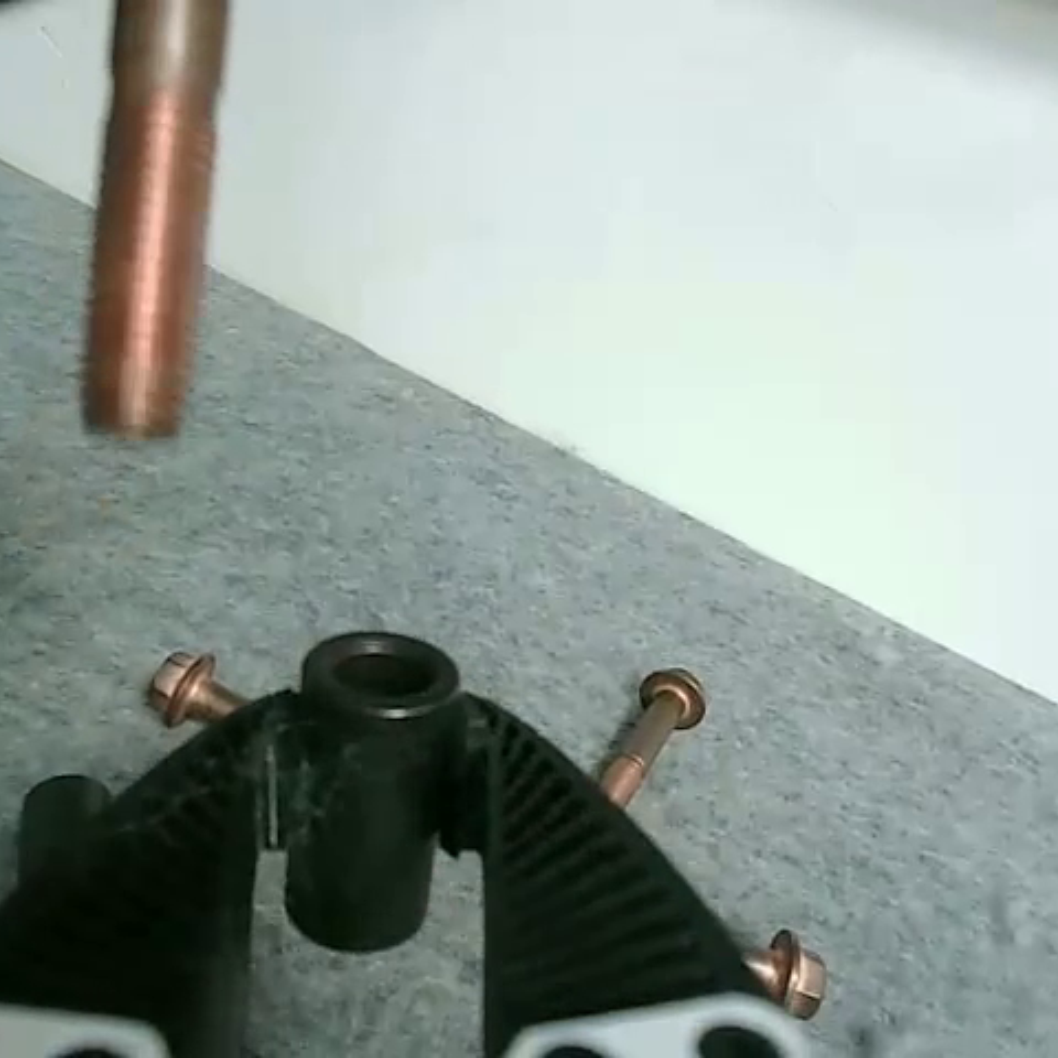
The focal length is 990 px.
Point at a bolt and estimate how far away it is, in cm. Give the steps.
Location: (188, 693)
Endpoints: (161, 714), (212, 676)
Apparent size = sqrt((212 - 161)**2 + (714 - 676)**2) = 64 px
Actual size ~ 1.5 cm
Depth = focal length * actual size / apparent size = 990 * 1.5 / 64 = 23.2 cm
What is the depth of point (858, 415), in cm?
40.8
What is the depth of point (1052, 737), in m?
0.38
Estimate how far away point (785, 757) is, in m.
0.31
